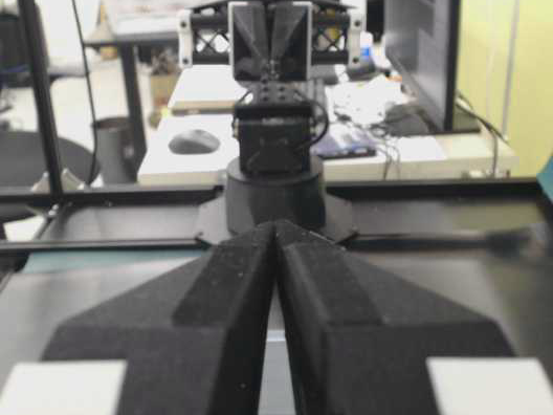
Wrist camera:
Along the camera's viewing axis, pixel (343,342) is 82 mm out.
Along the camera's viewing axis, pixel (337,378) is 78 mm out.
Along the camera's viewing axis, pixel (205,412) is 75 mm out.
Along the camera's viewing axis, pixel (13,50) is 3744 mm out.
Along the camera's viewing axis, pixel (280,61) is 570 mm out.
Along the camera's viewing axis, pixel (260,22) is 554 mm out.
